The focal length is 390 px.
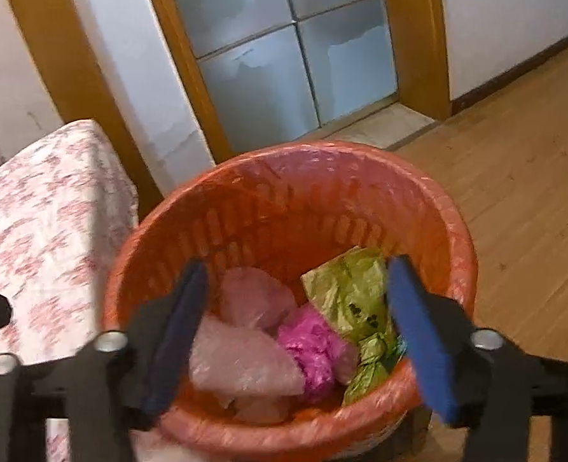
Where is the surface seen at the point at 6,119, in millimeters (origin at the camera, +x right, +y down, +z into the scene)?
(-779, -275, 857)

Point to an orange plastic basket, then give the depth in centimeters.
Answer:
(301, 188), 39.7 centimeters

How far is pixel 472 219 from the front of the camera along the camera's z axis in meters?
1.191

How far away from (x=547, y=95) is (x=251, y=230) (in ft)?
6.155

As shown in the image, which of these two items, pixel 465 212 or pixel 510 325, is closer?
pixel 510 325

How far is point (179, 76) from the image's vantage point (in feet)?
3.362

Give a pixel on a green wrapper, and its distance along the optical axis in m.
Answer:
[353, 289], 0.378 m

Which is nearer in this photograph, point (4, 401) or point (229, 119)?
point (4, 401)

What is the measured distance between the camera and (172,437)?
0.210 metres

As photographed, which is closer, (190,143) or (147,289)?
(147,289)

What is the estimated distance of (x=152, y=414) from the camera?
2.65 inches

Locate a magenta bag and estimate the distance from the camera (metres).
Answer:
(311, 346), 0.382 metres

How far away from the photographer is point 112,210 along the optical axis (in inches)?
17.55

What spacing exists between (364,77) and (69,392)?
5.934ft

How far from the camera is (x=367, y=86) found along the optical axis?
170.2 centimetres

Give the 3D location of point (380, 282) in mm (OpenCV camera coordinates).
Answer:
(95, 52, 377)

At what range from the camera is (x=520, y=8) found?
1.470 metres

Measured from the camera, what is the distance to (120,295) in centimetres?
29.6

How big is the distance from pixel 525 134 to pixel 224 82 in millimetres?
1277

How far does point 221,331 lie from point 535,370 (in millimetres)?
292
